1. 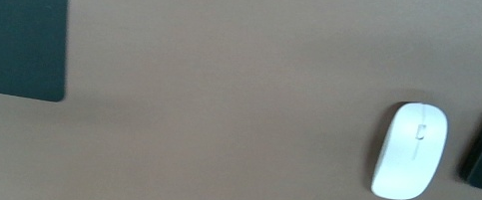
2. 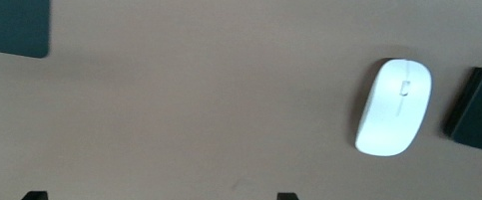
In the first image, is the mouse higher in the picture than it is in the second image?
no
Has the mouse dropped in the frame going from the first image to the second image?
no
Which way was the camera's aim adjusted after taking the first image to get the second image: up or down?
down
